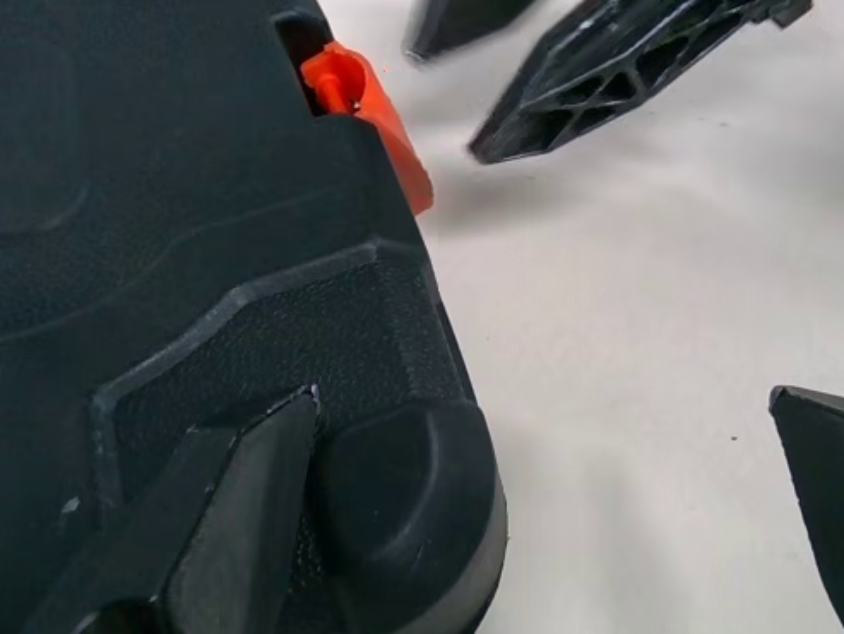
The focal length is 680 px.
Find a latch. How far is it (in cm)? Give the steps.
Position in the image: (363, 107)
Edge pixels: (317, 53), (432, 184)
Size in pixels = √((432 - 317)² + (184 - 53)²) = 174 px
Real size ≈ 3.8 cm
Distance = focal length × real size / size in pixels = 680 × 3.8 / 174 = 14.9 cm
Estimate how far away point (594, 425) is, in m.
0.16
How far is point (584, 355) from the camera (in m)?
0.17
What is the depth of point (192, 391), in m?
0.10
